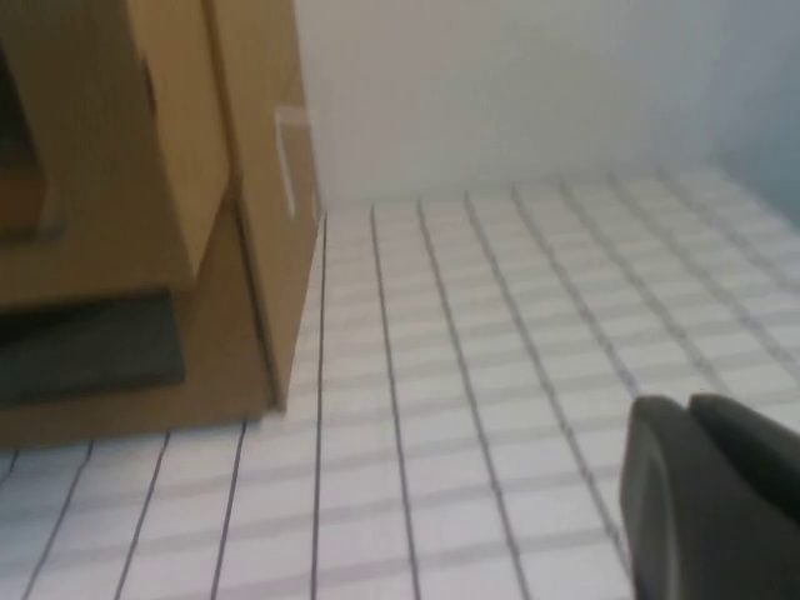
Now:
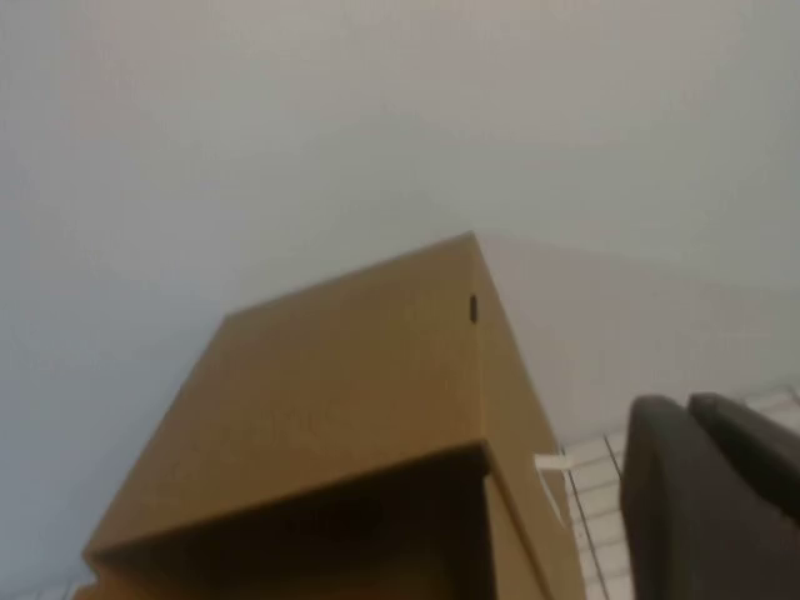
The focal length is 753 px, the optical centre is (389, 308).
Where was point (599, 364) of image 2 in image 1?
[383, 115]
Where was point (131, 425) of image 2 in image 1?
out of view
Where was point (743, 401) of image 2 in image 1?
[514, 196]
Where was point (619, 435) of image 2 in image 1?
[389, 214]
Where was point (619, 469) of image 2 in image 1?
[380, 234]
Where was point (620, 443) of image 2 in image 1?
[388, 218]
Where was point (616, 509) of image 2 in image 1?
[366, 257]
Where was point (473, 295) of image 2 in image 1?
out of view
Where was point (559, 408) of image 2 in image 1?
[334, 163]
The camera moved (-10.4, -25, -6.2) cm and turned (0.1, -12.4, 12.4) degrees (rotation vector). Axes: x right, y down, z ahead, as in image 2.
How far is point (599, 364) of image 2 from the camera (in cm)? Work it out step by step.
Match in image 1: (383, 115)
Lens distortion: small
Corrected for the turn = (383, 115) rotated by (-0.1, 12.4, -12.4) degrees = (505, 101)
Shift in y = 101 - 364 = -263 px
Pixels from centre = 101 - 308 = -207 px
Depth = (focal length · move down - pixels from centre · move ahead) / shift = (753 · (-25) - (-207) · (-6.2)) / (-263) = (-18825 - 1283.4) / (-263) = -20108.4 / (-263) = 76.5 cm
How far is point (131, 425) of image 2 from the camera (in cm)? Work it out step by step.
Match in image 1: out of view, so can't triangulate
Depth by eye ≈ 82.9 cm
